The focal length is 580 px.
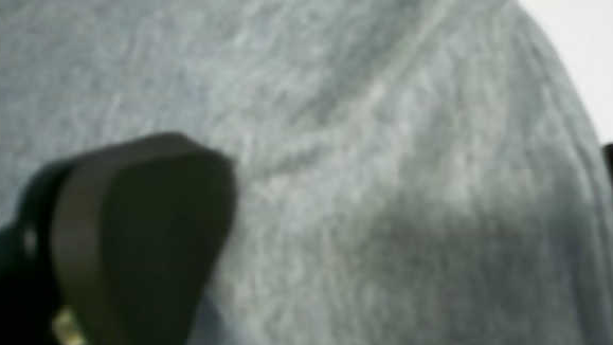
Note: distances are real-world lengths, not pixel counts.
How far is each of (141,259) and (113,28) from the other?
0.082m

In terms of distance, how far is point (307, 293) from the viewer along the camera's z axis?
101 millimetres

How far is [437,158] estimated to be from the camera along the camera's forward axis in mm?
105

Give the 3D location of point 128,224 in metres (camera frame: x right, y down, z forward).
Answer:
(-0.023, 0.007, 0.080)

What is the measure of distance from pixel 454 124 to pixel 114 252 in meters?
0.062

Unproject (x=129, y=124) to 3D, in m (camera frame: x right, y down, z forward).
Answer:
(-0.038, -0.010, 0.137)

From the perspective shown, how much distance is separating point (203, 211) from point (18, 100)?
75mm

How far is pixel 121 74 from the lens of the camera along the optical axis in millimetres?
142

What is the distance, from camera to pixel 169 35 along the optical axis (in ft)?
0.458

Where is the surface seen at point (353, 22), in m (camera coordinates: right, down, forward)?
(0.010, -0.030, 0.119)

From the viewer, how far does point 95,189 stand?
0.076 m

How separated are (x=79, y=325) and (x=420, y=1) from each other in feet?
0.281

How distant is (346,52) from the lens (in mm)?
118

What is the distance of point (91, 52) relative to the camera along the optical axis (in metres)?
0.147

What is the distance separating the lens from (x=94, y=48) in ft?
0.482

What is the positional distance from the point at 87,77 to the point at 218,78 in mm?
36

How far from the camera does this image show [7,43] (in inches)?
6.17
